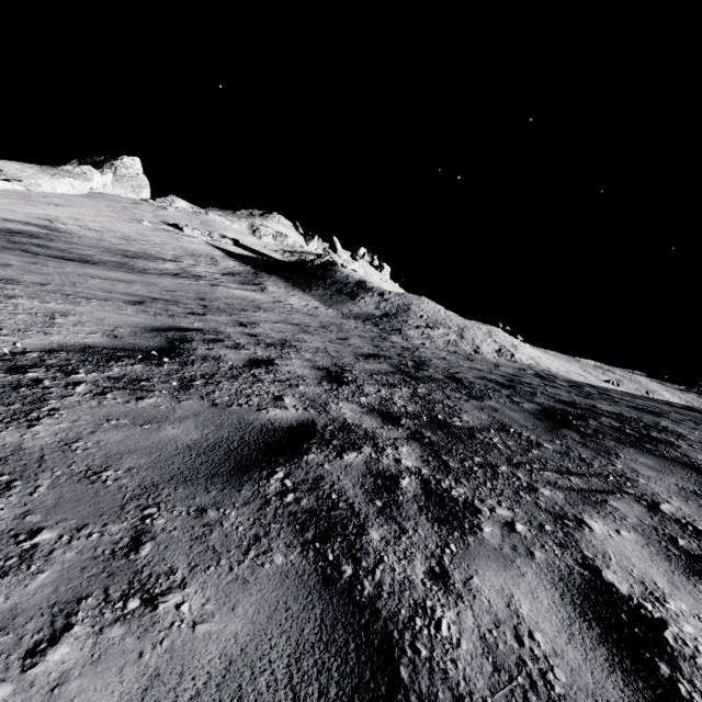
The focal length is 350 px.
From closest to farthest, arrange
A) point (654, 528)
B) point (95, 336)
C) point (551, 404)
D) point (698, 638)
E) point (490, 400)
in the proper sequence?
point (698, 638) → point (654, 528) → point (95, 336) → point (490, 400) → point (551, 404)

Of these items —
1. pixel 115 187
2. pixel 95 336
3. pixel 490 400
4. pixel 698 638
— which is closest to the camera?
pixel 698 638

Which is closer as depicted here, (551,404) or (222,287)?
(551,404)

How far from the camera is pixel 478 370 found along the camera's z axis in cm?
1023

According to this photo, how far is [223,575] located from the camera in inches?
50.8

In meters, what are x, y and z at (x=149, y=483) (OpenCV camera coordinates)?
(-0.99, 0.65, 1.73)

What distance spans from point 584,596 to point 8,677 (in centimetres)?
202

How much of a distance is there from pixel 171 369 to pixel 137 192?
49672 mm

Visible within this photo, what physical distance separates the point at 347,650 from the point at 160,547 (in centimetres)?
79

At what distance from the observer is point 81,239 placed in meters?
19.9

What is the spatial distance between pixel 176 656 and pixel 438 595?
94 cm

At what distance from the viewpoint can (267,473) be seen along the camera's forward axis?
79.4 inches

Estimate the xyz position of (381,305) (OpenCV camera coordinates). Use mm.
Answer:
(1960, -2958, 22812)

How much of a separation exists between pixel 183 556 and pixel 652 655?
182 centimetres

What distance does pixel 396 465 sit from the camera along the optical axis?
2.50 meters

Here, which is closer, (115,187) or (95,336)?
(95,336)

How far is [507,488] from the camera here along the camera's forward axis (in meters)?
2.44

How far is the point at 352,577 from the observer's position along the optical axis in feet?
4.58

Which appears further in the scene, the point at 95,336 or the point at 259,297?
the point at 259,297

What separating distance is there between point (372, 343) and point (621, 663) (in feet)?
32.2

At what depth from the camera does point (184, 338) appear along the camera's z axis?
201 inches

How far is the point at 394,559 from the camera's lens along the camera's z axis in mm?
1533

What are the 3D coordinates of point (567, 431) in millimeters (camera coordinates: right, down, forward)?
(2599, 967, 4211)
